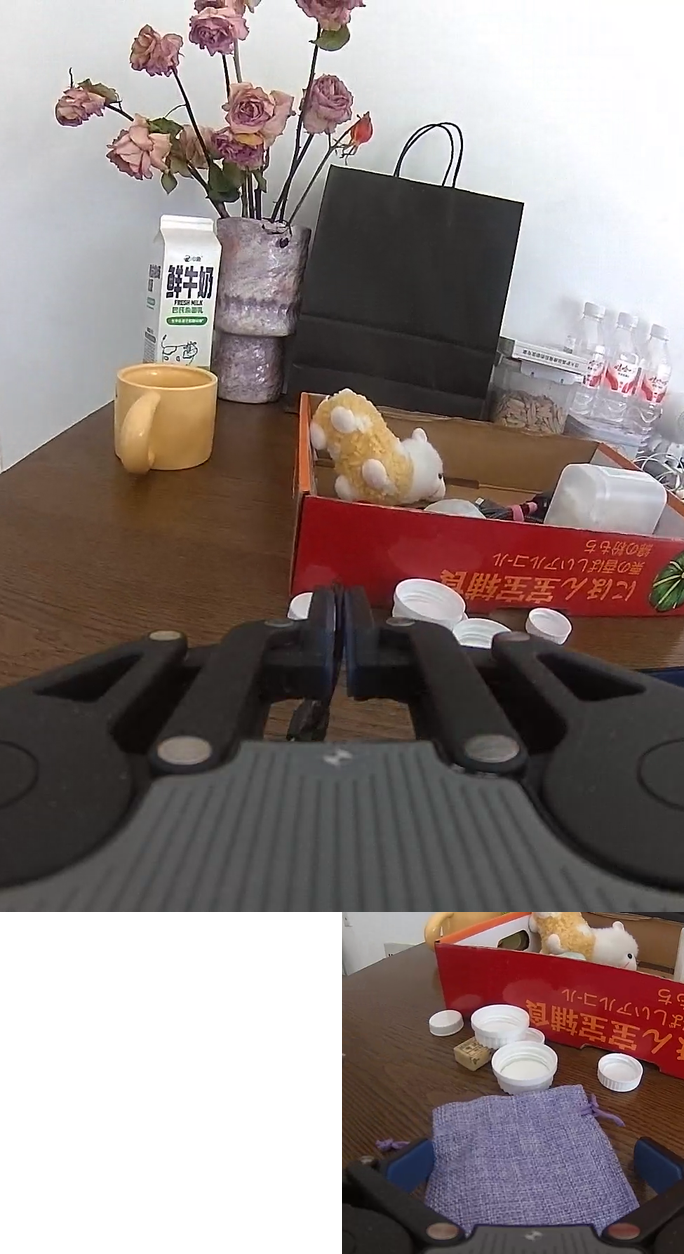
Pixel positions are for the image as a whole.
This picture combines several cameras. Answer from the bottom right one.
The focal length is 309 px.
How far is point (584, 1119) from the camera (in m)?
0.167
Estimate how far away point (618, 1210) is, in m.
0.114
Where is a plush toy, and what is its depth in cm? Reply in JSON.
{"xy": [576, 937], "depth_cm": 30.2}
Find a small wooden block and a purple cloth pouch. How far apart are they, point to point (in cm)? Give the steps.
Small wooden block: at (472, 1053), depth: about 21.0 cm
Purple cloth pouch: at (530, 1152), depth: about 14.9 cm
Gap across the image: about 6.6 cm
Depth gap = 21.0 - 14.9 = 6.1 cm
Distance = sqrt(gap across the image^2 + depth gap^2) = sqrt(6.6^2 + 6.1^2) = 9.0 cm
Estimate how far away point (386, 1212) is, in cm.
6.1
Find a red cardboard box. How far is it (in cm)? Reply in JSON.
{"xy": [638, 1026], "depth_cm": 19.2}
